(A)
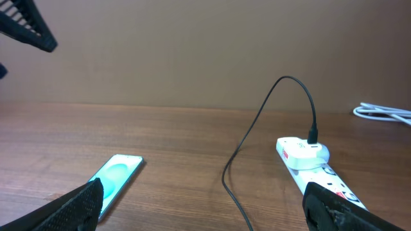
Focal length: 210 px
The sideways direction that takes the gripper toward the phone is left.
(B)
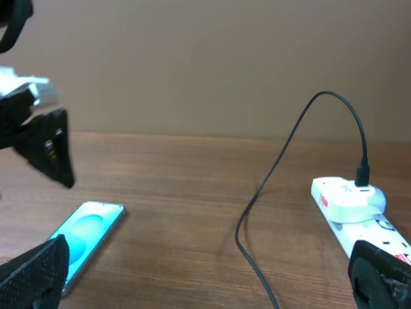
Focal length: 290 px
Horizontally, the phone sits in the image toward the left.
